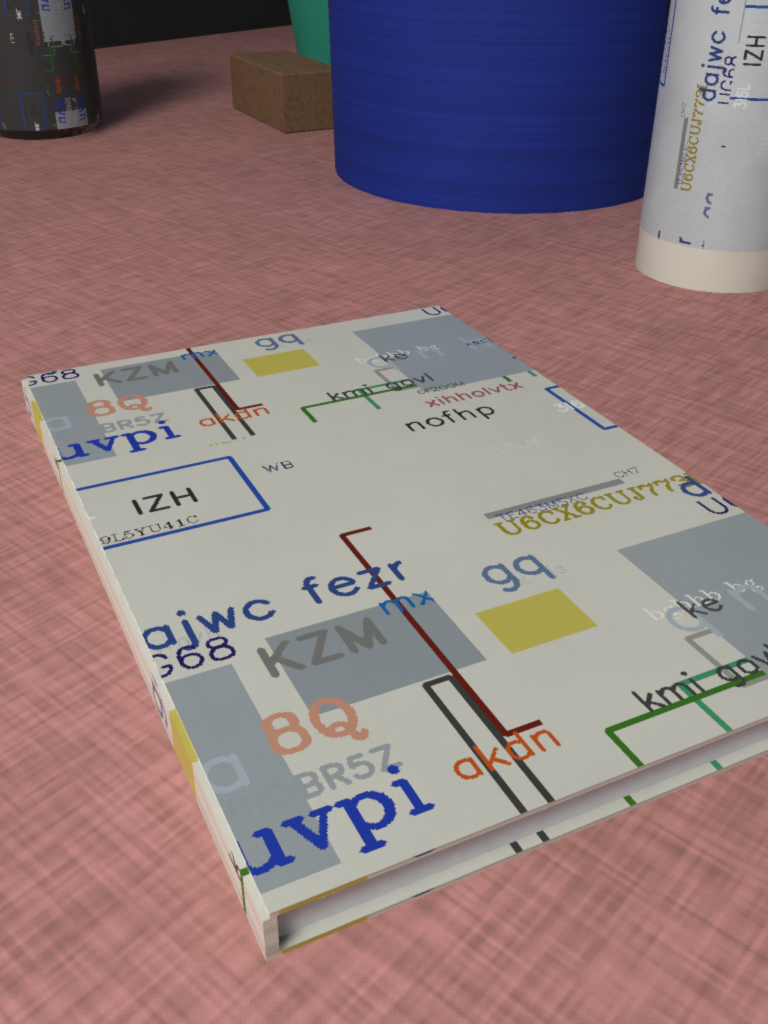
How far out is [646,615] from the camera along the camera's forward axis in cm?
19.0

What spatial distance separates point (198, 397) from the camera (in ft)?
0.877

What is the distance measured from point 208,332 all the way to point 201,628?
16.7 centimetres

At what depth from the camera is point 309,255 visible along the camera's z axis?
1.306ft

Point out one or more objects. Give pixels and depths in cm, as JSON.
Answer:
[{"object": "box", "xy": [283, 90], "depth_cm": 57.2}]

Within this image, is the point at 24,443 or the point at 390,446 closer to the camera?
the point at 390,446

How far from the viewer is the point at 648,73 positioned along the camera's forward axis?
436mm

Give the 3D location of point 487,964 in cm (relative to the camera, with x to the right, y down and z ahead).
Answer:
(1.4, 6.1, 13.9)

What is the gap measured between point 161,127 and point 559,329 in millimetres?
362

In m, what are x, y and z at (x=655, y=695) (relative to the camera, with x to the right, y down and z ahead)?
(0.045, 0.031, 0.171)

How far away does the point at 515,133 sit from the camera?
0.431 m

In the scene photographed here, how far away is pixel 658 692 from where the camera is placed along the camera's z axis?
0.172 m

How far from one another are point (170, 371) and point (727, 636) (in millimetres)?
166

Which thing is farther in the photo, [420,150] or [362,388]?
[420,150]

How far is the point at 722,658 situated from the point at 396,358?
142mm

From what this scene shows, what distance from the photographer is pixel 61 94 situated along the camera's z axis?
0.555 metres

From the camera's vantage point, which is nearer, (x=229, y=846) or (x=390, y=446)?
(x=229, y=846)

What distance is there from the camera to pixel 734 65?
1.076 ft
